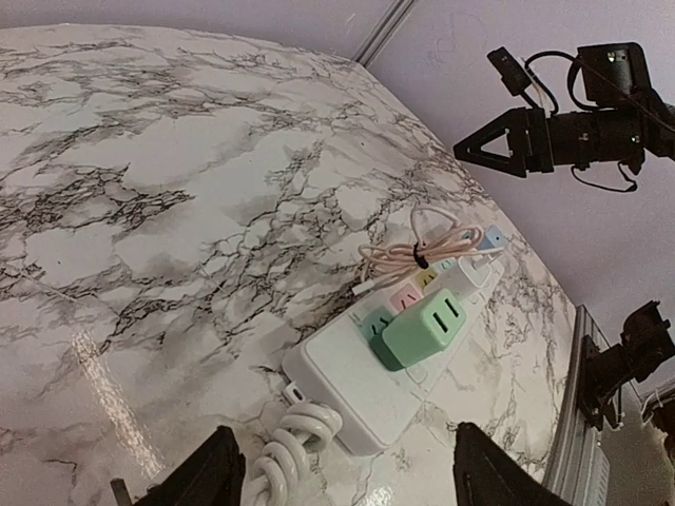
Question: Measure longest side of the green adapter. Report lengths in metres. Just the number.
Answer: 0.058

Question: I want to know how far the green adapter is from the camera. Report lengths in metres. Just the number.
Answer: 0.182

Question: What is the distance between the green adapter at 425,329 and the white power strip at 333,368, measured point to point? Report lengths in metres. Just the number.
Answer: 0.054

